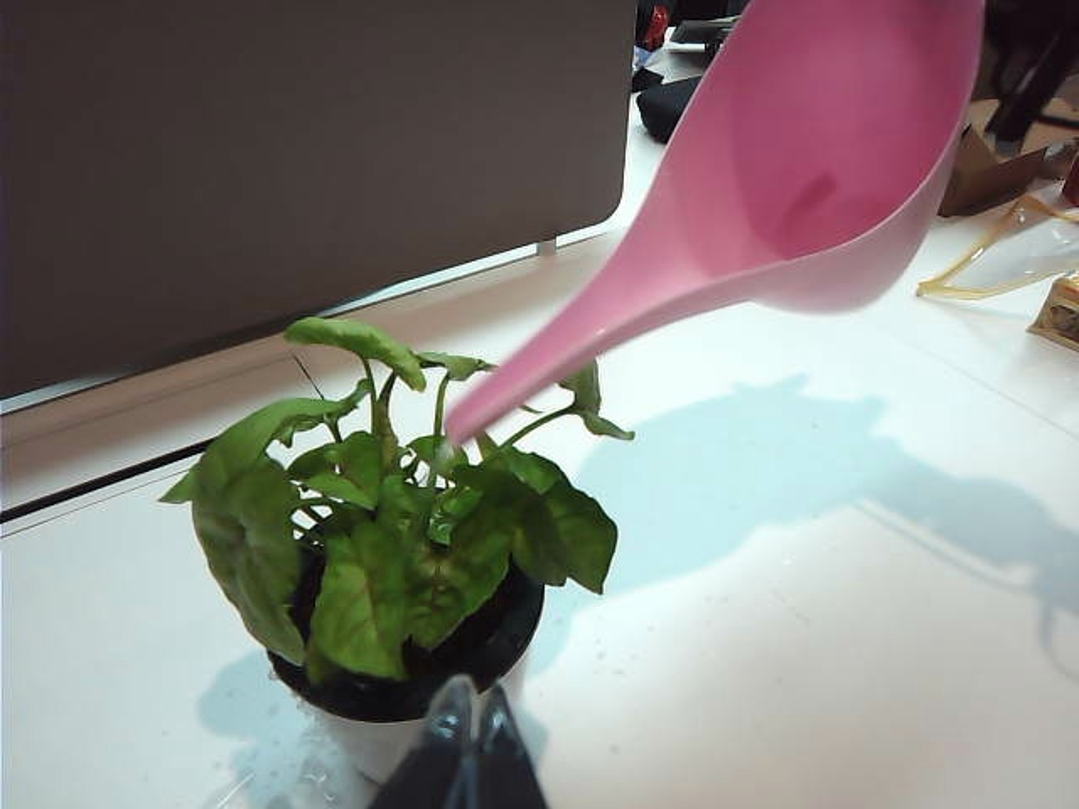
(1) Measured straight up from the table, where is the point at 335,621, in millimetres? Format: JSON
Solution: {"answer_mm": 208}
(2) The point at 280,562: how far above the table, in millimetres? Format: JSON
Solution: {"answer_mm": 257}
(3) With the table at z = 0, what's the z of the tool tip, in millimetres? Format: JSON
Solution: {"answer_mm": 346}
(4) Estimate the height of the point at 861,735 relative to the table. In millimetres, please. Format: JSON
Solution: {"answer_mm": 0}
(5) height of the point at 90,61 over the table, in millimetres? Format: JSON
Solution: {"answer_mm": 276}
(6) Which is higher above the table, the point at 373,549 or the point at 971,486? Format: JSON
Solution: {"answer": "point at 373,549"}
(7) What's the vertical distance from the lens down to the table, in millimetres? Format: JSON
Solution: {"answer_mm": 436}
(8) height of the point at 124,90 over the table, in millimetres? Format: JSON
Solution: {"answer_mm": 252}
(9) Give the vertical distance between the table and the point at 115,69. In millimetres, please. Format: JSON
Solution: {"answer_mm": 268}
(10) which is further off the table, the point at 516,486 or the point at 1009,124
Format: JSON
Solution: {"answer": "point at 1009,124"}
